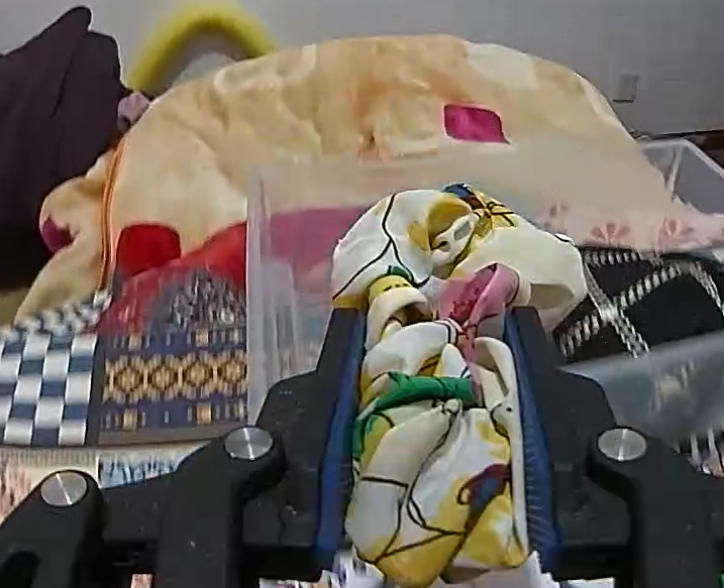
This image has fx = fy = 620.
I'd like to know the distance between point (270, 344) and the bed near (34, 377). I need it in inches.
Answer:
6.3 in
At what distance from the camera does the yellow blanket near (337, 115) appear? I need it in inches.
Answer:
30.7 in
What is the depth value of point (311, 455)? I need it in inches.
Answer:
3.4 in
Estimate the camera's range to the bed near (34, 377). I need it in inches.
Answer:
11.4 in
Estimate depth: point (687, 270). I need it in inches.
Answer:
10.6 in
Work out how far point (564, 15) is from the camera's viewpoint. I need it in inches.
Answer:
62.5 in
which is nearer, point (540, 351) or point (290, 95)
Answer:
point (540, 351)
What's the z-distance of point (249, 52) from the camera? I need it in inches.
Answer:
58.1 in
